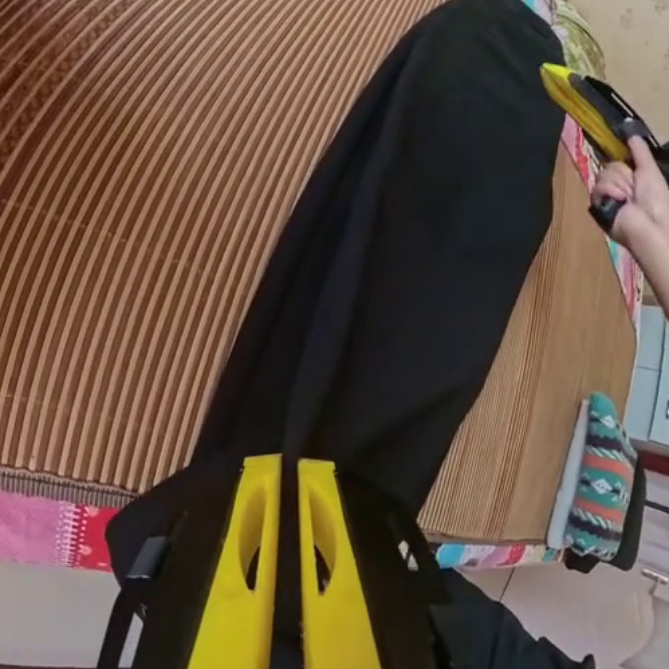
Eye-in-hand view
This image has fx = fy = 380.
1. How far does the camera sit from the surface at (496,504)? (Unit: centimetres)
Looks like 53.6 centimeters.
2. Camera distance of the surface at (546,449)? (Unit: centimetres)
66.9 centimeters or so.
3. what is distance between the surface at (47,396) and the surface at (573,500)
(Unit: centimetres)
I get 102.3 centimeters.
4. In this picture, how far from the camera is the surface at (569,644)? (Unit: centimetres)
Close to 176.9 centimeters.
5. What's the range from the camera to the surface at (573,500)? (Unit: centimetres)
I'd say 76.3 centimeters.
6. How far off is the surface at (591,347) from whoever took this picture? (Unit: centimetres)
It's 84.2 centimeters away.
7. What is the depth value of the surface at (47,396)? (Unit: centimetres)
20.4 centimeters.
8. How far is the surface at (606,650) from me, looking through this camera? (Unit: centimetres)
The surface at (606,650) sits about 156.9 centimeters away.
